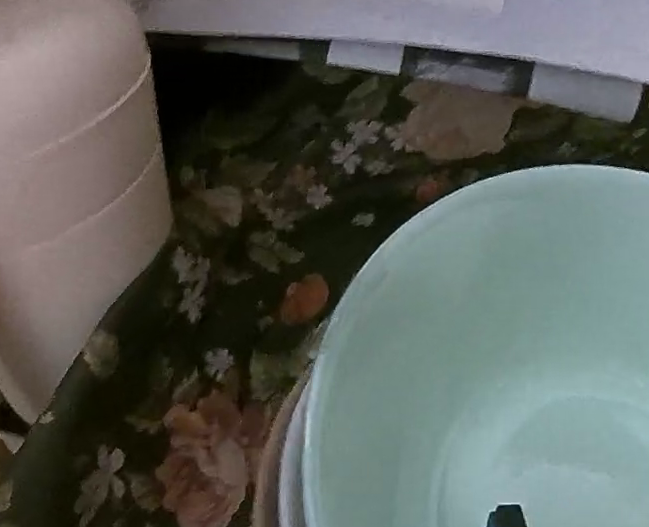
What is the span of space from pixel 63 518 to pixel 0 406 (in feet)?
0.284

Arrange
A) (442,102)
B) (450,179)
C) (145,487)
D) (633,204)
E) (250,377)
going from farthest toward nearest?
(450,179) → (442,102) → (250,377) → (145,487) → (633,204)

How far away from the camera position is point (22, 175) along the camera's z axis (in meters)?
0.133

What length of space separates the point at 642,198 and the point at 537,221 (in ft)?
0.093

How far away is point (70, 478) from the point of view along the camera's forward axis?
0.149m

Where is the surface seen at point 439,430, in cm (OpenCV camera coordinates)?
(2.5, 3.7, 13.0)

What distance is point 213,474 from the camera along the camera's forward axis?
0.210 m

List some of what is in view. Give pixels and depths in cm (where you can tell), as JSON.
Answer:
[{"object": "green bowl", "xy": [592, 366], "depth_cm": 14.1}, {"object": "white bowl", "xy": [301, 507]}]

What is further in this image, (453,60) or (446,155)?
(446,155)

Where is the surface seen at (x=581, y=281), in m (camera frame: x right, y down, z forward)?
(0.060, 0.003, 0.137)

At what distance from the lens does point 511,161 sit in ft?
0.946

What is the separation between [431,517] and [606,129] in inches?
8.66

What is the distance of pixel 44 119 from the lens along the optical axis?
13.0cm

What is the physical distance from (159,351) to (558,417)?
0.122 m

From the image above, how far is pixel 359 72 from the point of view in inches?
9.96

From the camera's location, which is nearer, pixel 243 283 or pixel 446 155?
pixel 243 283

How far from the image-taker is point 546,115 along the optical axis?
0.263 metres

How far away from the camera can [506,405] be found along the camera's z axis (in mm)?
138
